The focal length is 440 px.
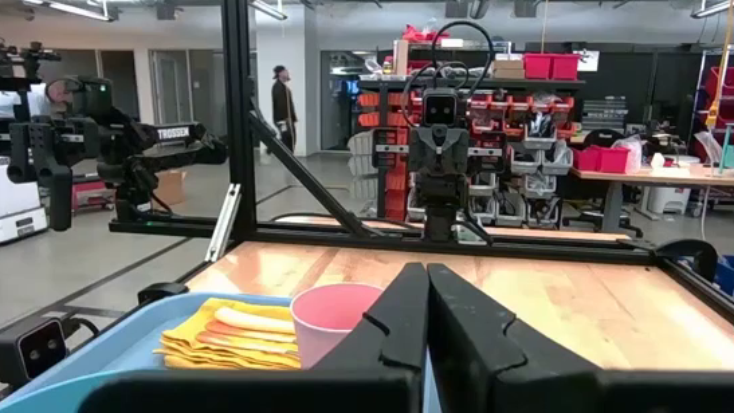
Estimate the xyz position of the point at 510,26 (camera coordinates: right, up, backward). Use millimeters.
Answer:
(1570, 1971, -4663)

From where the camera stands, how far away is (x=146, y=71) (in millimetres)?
5040

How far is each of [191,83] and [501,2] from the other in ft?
11.846

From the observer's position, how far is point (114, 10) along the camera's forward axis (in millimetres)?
4951

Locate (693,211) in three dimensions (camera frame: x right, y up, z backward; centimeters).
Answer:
(289.5, -4.2, -372.0)

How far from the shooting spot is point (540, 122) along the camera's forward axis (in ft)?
7.427

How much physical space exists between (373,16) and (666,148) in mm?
3527

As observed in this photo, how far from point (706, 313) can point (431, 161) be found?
411mm

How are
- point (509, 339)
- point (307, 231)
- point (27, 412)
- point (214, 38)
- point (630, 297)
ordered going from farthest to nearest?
point (214, 38), point (307, 231), point (630, 297), point (27, 412), point (509, 339)

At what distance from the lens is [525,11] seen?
4.634 m

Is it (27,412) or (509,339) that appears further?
(27,412)

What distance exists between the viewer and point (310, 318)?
1.111ft

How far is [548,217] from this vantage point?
7.816 feet

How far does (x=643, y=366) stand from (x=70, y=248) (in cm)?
367.9

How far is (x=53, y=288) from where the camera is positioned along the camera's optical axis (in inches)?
99.08

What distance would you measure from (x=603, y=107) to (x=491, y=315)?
13.555 ft

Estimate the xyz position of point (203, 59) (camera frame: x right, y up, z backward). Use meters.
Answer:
(-1.868, 1.679, -4.992)

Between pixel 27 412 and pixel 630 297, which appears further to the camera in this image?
pixel 630 297

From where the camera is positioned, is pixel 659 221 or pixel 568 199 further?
pixel 659 221

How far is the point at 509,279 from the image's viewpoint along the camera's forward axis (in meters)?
0.653

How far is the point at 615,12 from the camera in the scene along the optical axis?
4456 millimetres

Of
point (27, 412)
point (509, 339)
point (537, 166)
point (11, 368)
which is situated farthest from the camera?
point (537, 166)

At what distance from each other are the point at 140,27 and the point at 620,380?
5.940 meters
